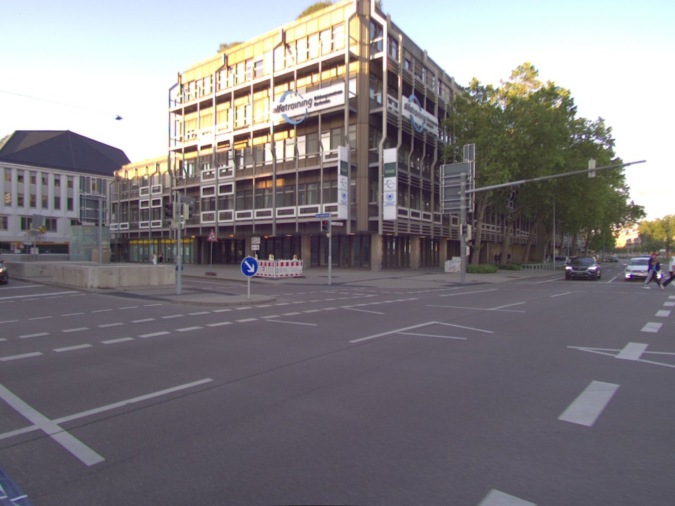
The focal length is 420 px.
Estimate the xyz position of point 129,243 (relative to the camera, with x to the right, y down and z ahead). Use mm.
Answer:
(-28102, -1291, 55594)

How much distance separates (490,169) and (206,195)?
26.8 meters

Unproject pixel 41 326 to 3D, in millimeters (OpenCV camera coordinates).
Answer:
(-6195, 1490, 8538)

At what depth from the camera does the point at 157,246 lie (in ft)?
170

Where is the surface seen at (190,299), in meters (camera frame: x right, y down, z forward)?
(-4.48, 1.37, 12.67)

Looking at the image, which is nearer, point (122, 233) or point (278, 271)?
point (278, 271)

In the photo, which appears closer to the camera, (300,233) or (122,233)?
(300,233)

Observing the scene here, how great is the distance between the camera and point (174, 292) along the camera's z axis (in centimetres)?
1578

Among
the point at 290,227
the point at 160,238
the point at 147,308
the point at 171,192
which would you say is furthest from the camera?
the point at 160,238

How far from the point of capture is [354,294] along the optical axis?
16.6 m

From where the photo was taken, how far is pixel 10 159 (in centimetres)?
5577

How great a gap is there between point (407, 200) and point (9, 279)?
1173 inches

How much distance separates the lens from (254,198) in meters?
36.9

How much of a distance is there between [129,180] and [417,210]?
132ft

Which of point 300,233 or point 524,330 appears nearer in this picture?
point 524,330

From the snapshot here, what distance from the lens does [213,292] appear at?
52.6 ft

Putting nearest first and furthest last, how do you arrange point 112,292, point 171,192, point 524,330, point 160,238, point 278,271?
point 524,330
point 112,292
point 278,271
point 171,192
point 160,238

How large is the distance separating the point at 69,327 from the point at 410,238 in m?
34.9

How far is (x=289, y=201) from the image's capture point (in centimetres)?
4070

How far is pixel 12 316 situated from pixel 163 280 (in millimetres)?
8316

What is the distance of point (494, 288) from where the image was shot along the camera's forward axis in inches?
838

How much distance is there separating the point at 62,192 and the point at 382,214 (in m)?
53.1

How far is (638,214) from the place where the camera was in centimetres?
8101
